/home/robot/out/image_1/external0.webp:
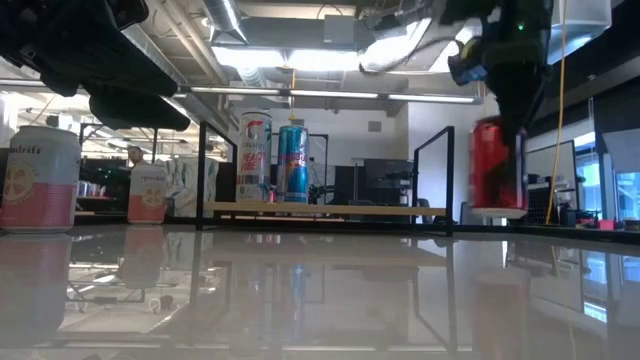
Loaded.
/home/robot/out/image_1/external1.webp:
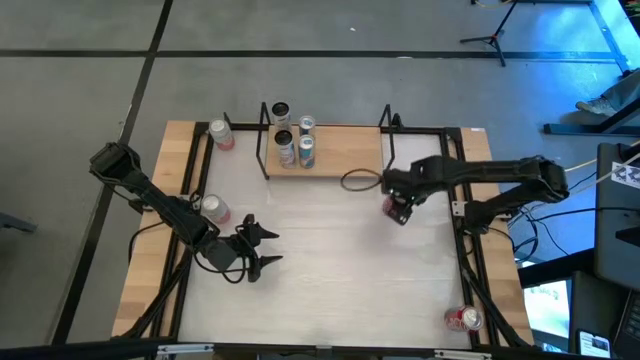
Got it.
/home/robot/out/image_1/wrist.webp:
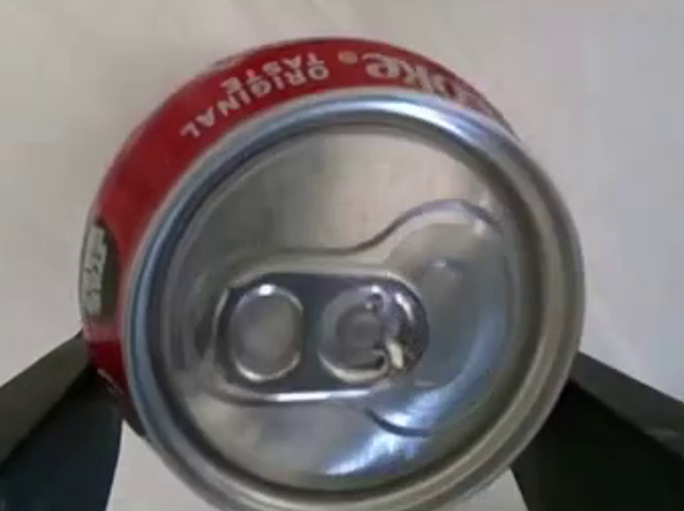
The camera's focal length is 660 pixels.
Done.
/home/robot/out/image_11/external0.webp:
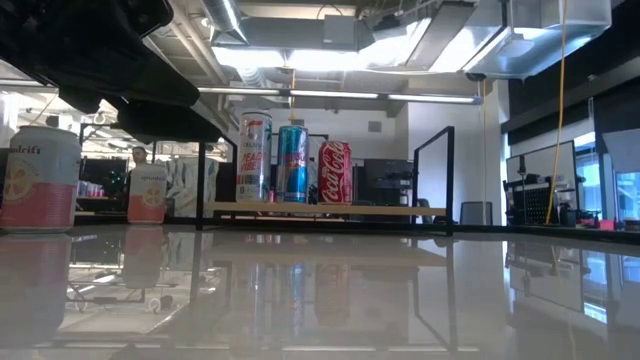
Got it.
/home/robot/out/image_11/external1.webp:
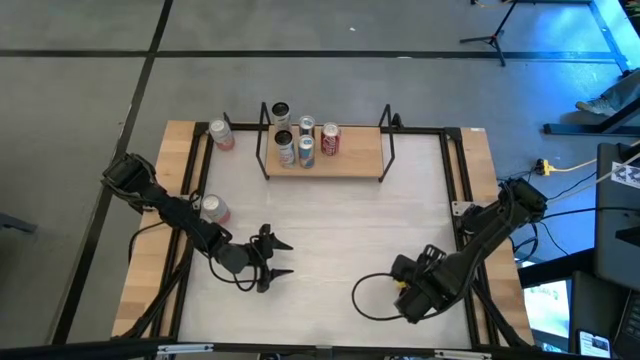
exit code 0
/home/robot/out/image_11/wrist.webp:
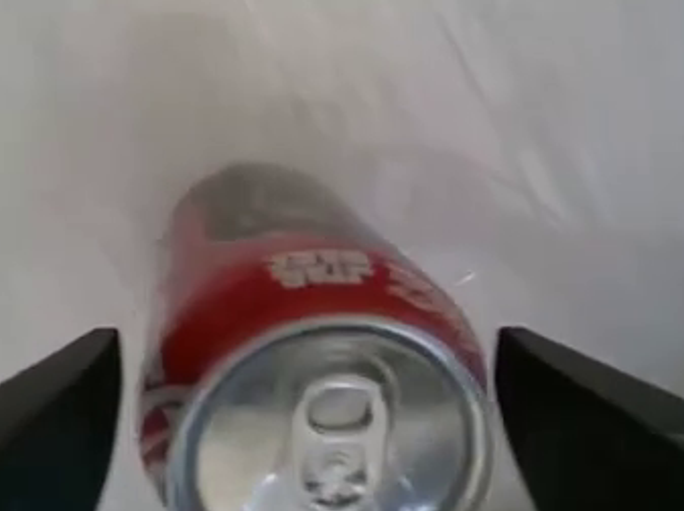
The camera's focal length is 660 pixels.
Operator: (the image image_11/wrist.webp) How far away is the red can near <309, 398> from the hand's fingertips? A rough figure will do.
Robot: 11mm
